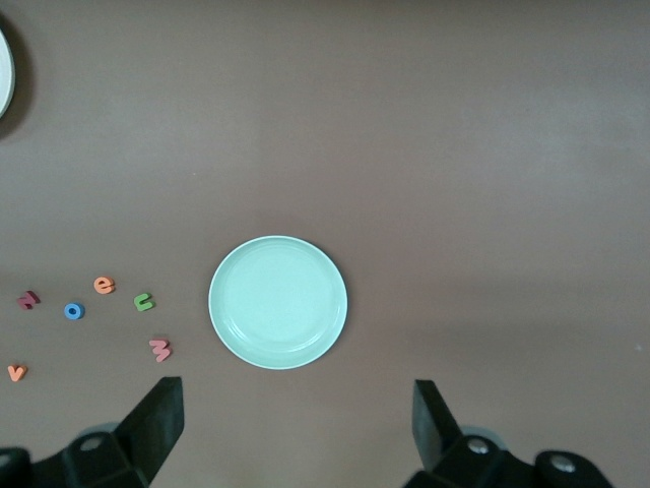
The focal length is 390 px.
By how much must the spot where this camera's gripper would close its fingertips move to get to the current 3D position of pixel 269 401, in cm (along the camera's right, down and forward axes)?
(-7.9, 18.3, 44.7)

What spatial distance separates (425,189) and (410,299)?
162 mm

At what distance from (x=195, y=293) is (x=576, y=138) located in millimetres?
593

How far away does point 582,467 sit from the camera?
9.3 cm

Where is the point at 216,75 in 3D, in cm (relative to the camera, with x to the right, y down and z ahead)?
(-15.3, -23.5, 54.2)

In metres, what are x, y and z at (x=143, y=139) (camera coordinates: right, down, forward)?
(-0.261, -0.150, 0.556)

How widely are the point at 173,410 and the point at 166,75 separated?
526 mm

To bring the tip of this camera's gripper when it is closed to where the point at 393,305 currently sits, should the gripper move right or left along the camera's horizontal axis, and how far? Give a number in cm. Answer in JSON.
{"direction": "right", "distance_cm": 10.9}

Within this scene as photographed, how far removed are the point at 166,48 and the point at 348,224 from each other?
0.35 m

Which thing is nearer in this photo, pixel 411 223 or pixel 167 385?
pixel 167 385

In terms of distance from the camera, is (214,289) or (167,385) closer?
(167,385)

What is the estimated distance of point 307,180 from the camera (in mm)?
562

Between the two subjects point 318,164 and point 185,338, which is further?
point 185,338

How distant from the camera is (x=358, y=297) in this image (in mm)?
585

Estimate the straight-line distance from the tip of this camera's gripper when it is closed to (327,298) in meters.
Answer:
0.41

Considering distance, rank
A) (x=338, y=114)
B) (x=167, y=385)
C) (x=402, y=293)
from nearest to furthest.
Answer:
(x=167, y=385)
(x=338, y=114)
(x=402, y=293)

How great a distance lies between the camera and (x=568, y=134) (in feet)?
1.80

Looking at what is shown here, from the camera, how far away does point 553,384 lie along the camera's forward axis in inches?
23.67

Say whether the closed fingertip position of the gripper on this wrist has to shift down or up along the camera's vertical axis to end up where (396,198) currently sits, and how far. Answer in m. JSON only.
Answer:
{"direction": "up", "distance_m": 0.127}

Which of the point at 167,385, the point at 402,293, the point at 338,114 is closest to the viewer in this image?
the point at 167,385

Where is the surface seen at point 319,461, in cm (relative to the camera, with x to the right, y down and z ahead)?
(-1.3, 34.4, 62.5)

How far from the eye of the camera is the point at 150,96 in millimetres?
547

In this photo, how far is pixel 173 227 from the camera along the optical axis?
0.57 metres

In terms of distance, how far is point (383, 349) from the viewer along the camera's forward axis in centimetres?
59.6

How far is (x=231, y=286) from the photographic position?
1.893ft

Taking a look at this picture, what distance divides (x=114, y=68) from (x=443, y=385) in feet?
2.19

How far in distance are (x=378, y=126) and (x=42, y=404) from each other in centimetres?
67.2
